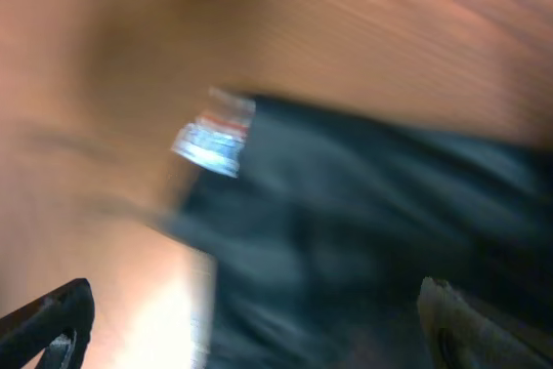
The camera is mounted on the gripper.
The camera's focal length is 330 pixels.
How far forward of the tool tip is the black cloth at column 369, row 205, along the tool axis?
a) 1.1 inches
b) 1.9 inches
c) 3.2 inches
c
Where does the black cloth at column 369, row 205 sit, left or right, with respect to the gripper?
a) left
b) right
b
